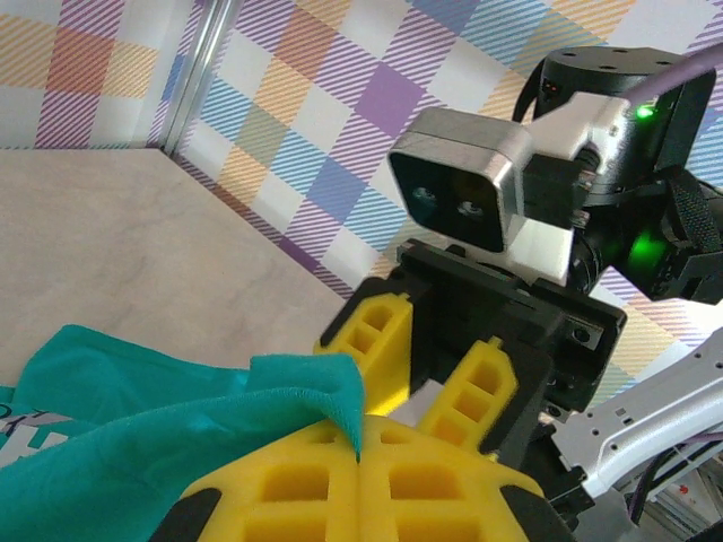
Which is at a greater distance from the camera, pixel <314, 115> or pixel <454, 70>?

pixel <314, 115>

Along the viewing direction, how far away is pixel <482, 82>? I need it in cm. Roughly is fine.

about 65 cm

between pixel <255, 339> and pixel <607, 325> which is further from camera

pixel <255, 339>

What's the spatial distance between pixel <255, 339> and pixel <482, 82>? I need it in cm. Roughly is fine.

about 49 cm

